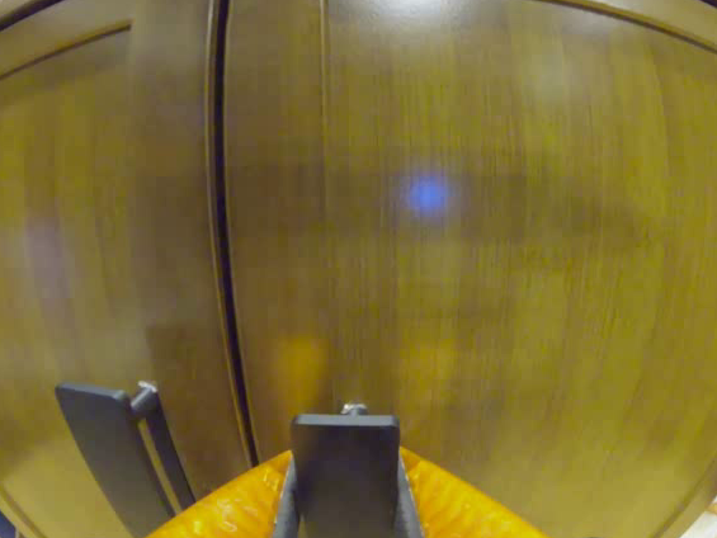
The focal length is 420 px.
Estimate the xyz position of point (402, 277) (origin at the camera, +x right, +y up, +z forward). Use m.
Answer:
(0.015, -0.003, 0.136)

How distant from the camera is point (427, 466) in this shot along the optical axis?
0.417ft

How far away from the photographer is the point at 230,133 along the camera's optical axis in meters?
0.122

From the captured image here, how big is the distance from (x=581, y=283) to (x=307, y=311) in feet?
0.328

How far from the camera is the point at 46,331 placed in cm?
14.1

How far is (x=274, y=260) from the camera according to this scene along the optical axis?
13.5 centimetres

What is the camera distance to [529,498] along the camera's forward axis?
6.53 inches

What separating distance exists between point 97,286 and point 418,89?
143 mm

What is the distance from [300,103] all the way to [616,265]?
0.421ft

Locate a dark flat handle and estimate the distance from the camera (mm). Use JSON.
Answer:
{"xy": [113, 456], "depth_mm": 113}

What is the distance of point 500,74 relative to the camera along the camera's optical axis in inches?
4.63

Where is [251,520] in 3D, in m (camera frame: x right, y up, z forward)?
(-0.029, -0.079, 0.090)

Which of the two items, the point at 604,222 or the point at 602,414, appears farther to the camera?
the point at 602,414

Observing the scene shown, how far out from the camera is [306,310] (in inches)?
5.49

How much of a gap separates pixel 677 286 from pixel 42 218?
26.2cm

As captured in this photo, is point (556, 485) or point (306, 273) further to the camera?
point (556, 485)

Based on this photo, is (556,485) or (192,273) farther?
(556,485)

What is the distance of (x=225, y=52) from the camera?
4.50 inches
